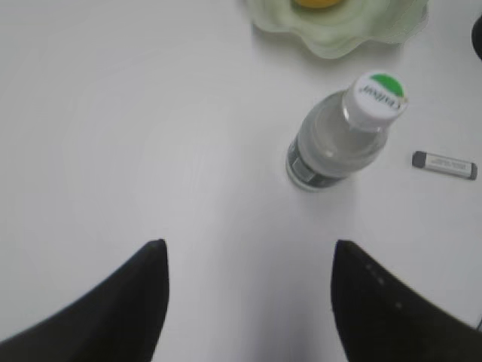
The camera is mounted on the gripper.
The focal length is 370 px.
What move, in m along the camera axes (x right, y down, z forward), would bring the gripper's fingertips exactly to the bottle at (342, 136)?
(0.062, -0.056, 0.117)

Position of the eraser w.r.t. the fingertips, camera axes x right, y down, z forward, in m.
(0.173, -0.043, 0.241)

